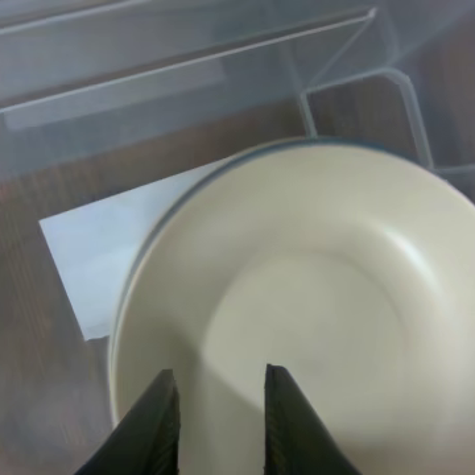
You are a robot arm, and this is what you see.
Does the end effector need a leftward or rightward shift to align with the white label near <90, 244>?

Left!

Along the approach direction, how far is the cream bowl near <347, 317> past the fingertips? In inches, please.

Approximately 5.1 in.

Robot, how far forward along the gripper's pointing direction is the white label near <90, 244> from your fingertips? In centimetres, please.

It's 14.1 cm.

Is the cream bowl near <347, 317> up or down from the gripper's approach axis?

Shift down.

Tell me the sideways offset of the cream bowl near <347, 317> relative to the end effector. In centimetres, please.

Estimate: 7.6 cm right.

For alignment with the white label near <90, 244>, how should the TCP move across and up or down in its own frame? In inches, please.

Shift 2.7 in left and 1.2 in down.

